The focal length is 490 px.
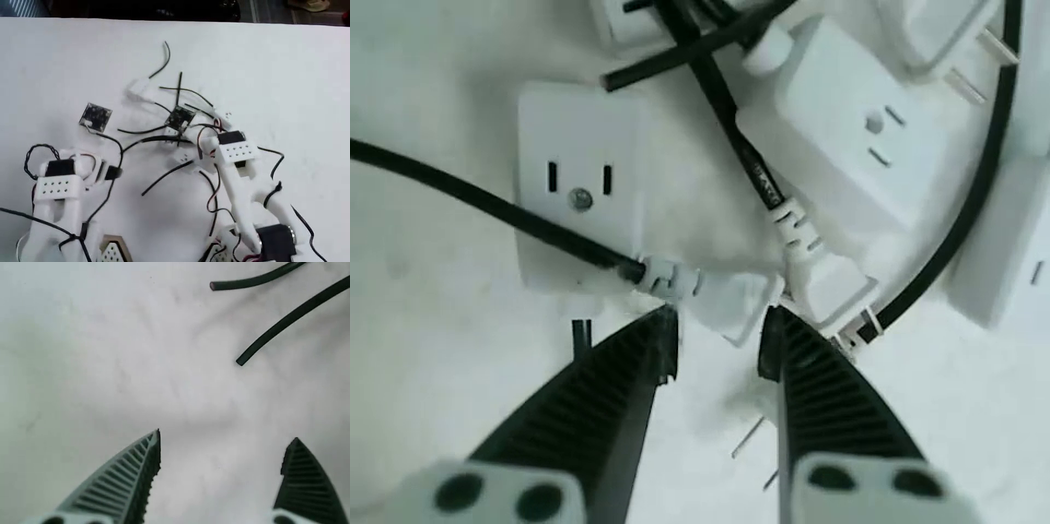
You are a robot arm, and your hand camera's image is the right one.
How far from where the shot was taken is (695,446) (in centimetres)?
15.9

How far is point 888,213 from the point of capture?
0.117 meters

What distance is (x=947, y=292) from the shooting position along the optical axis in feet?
0.509

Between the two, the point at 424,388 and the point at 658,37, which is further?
the point at 424,388

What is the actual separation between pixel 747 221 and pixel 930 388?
8.8 cm

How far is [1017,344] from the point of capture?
16.8 centimetres

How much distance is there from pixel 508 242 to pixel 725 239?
0.058 meters

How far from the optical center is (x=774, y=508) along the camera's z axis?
172mm

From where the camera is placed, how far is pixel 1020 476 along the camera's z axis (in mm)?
188

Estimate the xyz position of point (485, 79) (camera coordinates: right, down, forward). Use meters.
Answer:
(-0.054, -0.043, 0.117)

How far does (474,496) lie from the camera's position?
0.070 meters

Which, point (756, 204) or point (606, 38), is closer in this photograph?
point (606, 38)

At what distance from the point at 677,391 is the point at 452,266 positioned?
7.2 cm

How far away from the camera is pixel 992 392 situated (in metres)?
0.172

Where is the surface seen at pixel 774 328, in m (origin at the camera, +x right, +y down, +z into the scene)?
(0.015, 0.016, 0.119)

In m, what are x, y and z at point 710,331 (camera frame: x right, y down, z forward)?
(0.000, 0.021, 0.147)

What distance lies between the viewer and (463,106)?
0.118m

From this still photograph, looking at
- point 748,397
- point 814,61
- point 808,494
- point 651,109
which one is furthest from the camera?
point 748,397

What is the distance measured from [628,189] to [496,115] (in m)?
0.039

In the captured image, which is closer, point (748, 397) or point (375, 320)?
point (375, 320)

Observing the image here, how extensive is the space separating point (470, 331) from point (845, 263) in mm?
105

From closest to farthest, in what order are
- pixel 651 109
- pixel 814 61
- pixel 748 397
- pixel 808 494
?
pixel 808 494 → pixel 814 61 → pixel 651 109 → pixel 748 397

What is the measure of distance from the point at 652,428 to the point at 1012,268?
0.113m
